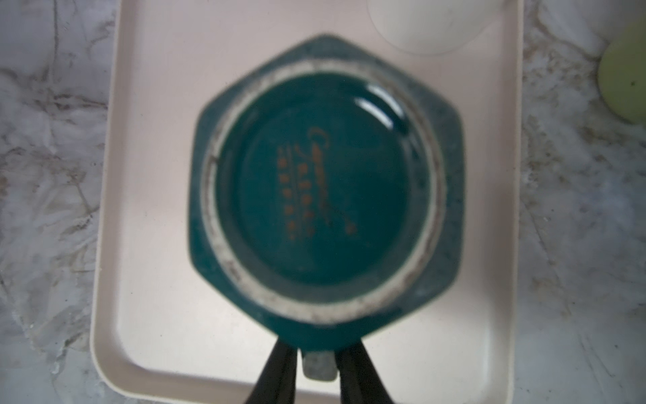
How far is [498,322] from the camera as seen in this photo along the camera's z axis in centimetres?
14.4

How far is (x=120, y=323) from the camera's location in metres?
0.166

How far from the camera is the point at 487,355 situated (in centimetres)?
14.4

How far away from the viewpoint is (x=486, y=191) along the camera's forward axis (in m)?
0.147

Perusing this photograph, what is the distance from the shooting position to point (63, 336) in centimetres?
17.2

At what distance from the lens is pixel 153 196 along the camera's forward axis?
6.56 inches

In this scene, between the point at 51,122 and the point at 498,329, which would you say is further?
the point at 51,122

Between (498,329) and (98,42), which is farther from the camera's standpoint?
(98,42)

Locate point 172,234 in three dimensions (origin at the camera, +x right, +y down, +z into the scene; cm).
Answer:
(-10.6, 2.3, 16.4)

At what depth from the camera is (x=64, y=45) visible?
0.182m

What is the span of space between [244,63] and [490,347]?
0.800 feet

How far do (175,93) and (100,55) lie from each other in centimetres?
7.4

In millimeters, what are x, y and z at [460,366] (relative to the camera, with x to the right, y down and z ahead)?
(91, 99, 145)

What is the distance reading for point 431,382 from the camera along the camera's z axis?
5.76 inches

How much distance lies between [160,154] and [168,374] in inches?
5.84

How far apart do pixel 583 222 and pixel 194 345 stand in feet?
0.882

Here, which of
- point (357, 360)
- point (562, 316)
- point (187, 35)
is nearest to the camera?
point (357, 360)
